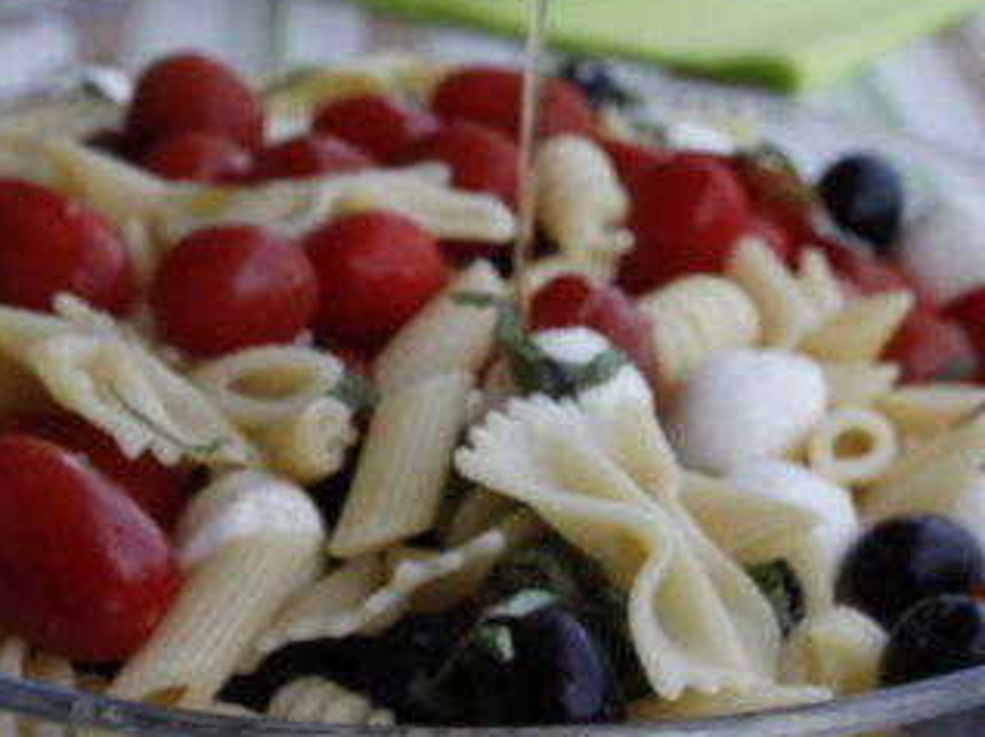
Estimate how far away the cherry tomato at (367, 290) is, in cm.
44.6
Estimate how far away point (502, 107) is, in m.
0.516
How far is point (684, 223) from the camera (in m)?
0.476
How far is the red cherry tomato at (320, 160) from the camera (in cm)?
47.7
